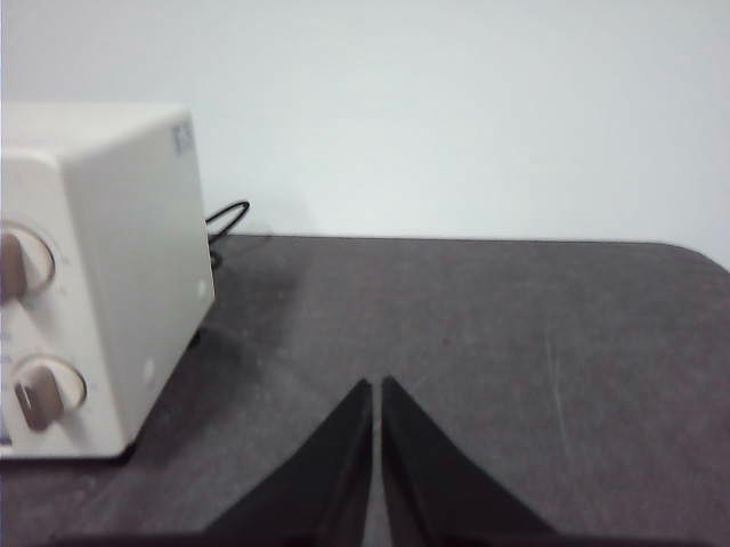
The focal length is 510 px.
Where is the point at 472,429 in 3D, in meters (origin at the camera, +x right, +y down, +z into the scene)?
(0.071, 0.113, 0.369)

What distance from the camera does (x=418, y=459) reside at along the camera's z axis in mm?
83

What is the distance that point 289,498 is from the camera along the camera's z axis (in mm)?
74

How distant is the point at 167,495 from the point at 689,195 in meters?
0.715

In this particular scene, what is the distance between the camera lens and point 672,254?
0.695m

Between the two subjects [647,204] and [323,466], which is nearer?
[323,466]

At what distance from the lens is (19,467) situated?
326 millimetres

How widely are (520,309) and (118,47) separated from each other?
571mm

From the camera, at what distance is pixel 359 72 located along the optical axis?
0.641 meters

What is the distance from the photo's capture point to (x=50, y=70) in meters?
0.644

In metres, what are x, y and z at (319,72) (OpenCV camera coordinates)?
(-0.067, -0.249, 0.641)

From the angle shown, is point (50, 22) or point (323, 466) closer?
point (323, 466)

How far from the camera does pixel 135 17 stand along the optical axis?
2.030 feet

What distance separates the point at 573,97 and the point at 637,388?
392 mm

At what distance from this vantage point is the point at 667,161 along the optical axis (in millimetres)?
681

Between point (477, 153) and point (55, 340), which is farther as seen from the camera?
point (477, 153)

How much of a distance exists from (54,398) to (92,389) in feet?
0.062

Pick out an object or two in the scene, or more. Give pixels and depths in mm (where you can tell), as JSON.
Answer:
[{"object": "oven", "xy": [97, 274], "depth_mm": 266}, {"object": "black power cable", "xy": [241, 204]}]
